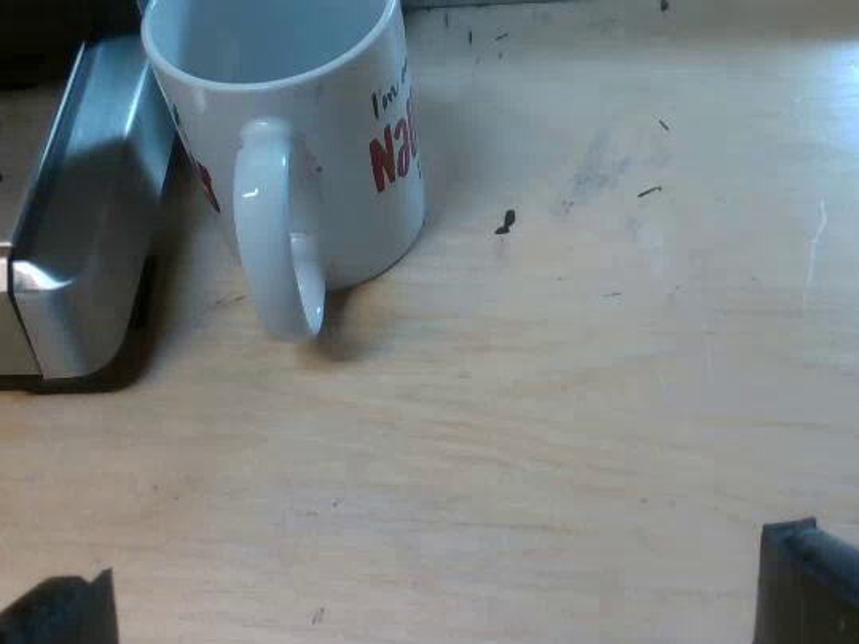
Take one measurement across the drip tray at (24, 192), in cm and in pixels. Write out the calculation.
True size ~ 10.6 cm
Opposite edges: (29, 88), (29, 375)
Size in the image = 375 - 88 = 287 px
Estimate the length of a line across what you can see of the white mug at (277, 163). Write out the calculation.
True size ~ 7.6 cm
Opposite edges: (197, 173), (417, 148)
Size in the image = sqrt((417 - 197)**2 + (173 - 148)**2) = 221 px
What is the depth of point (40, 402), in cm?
34.8
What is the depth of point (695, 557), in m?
0.289
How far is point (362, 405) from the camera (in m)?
0.332
